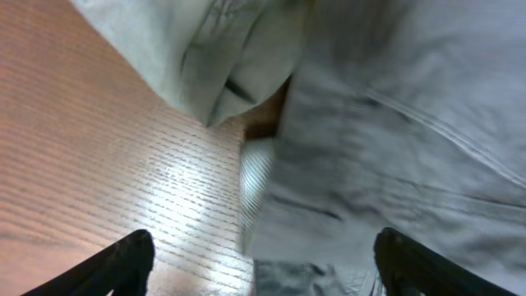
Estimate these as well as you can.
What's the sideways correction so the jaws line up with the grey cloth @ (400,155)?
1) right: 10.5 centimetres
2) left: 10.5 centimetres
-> 1)
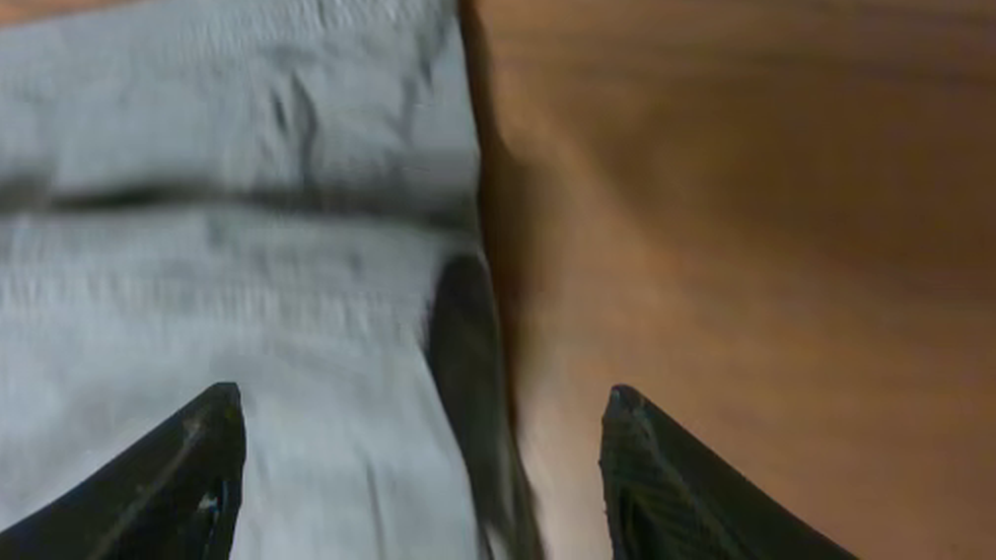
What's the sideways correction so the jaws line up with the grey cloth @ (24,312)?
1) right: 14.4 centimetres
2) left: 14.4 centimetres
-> 2)
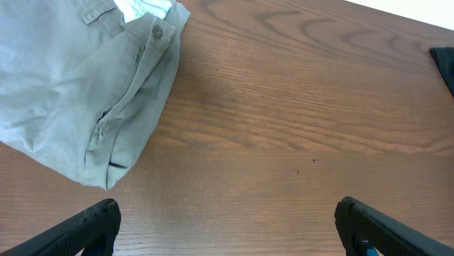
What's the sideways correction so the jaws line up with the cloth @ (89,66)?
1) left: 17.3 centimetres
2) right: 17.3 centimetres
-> 1)
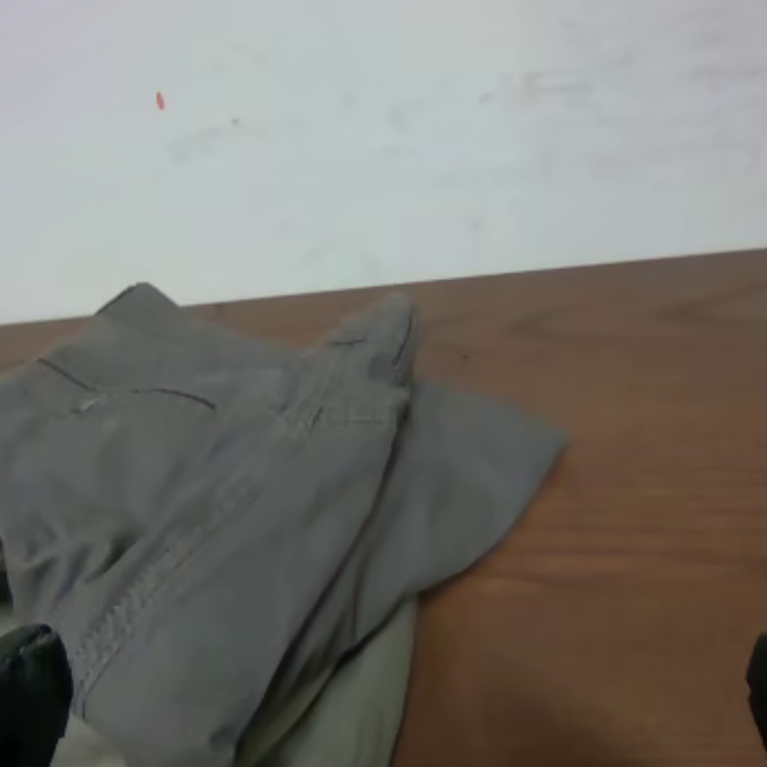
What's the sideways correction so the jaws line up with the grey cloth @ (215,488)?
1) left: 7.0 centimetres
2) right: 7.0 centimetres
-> 1)
